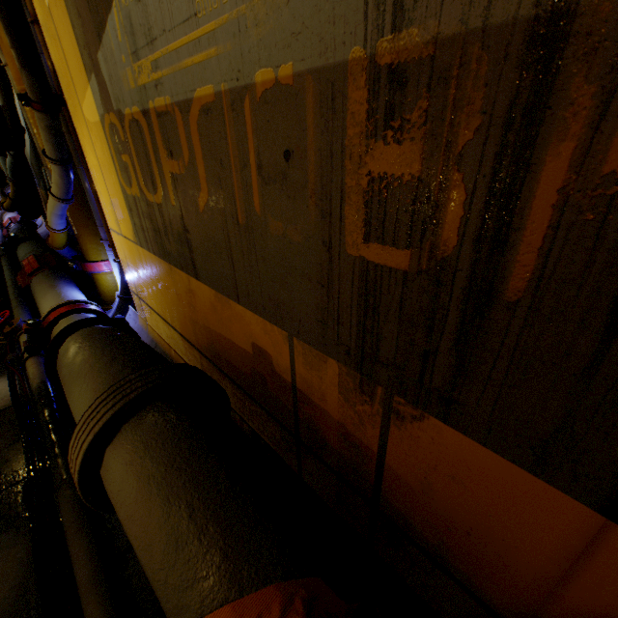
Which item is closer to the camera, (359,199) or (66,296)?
(359,199)

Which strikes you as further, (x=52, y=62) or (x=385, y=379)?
(x=52, y=62)

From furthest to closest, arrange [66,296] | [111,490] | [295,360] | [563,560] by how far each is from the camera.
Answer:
1. [66,296]
2. [295,360]
3. [111,490]
4. [563,560]

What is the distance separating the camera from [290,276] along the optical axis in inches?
73.0

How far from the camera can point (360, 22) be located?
1.05 metres

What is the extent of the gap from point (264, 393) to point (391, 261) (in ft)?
6.23

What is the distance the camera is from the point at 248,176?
1802 mm

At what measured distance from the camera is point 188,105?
2.00m

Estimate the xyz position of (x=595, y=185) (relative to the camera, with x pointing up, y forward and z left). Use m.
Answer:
(0.31, 0.78, -0.72)

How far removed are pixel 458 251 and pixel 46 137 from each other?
17.4ft

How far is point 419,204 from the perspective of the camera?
1124mm

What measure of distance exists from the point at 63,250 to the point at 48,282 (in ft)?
2.25

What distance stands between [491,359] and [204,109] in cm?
206

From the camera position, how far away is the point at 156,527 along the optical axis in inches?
54.4

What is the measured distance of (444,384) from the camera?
1.32 meters

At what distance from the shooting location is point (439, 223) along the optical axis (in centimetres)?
109

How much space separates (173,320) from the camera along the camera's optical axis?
407 cm

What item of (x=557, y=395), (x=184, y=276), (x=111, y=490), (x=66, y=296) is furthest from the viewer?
(x=66, y=296)

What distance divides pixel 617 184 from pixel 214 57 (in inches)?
73.2

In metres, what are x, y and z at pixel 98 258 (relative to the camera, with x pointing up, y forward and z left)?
(1.01, 6.14, 4.20)

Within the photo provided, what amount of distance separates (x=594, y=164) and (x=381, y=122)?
2.13 feet

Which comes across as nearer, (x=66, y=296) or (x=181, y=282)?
(x=181, y=282)

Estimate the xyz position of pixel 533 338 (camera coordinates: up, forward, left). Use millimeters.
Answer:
(-96, 1007, -732)
